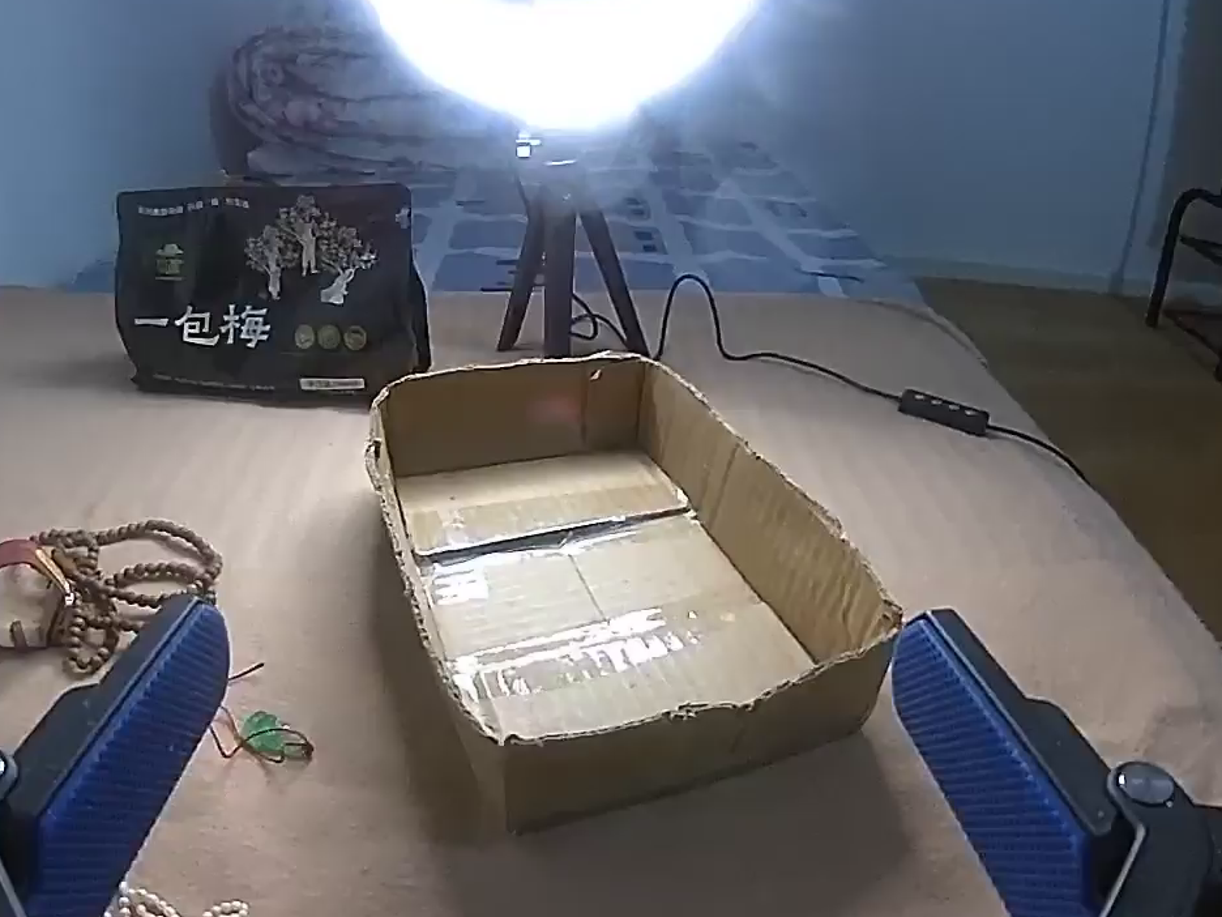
Operator: Need depth of the cardboard box at pixel (x=637, y=613) from the camera.
Robot: The cardboard box at pixel (x=637, y=613) sits about 0.363 metres away.
Operator: How broad is the black snack bag?
Robot: About 0.150 metres across.
Operator: the depth at the small tripod?
Robot: Approximately 0.534 metres.
Operator: How far off is the black snack bag from whoever took this picture?
Robot: Close to 0.544 metres.
